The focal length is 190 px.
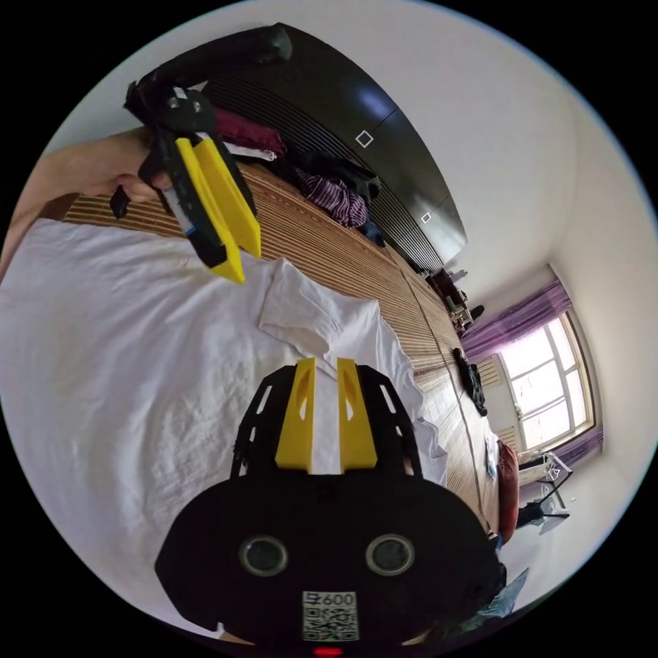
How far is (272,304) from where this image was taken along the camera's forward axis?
0.896ft

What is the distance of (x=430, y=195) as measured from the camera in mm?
1135

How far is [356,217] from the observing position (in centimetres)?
74.7

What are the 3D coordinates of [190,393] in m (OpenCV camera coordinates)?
(-0.135, 0.056, 0.160)

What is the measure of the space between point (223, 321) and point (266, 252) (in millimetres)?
184

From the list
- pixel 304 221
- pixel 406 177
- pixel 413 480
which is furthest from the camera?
pixel 406 177

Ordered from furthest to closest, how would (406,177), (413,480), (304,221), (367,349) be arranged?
(406,177) → (304,221) → (367,349) → (413,480)

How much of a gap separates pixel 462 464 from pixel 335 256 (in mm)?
856

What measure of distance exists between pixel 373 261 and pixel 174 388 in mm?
754

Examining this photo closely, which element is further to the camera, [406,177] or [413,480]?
[406,177]

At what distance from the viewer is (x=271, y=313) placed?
267 mm

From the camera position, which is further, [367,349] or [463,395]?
[463,395]

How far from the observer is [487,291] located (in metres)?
3.129

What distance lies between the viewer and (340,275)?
493mm

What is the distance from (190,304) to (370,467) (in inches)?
9.31

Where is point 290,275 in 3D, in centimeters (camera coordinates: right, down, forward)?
(-5.9, -10.7, 31.9)

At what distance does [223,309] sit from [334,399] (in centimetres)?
20.3

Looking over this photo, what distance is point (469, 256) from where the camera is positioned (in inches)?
80.31

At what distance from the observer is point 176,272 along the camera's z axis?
193mm

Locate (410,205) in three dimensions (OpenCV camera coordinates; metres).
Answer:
(0.652, -1.011, 1.202)

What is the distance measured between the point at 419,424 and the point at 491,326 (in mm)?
4472

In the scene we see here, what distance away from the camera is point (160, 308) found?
0.165 meters

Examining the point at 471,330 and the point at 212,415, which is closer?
the point at 212,415
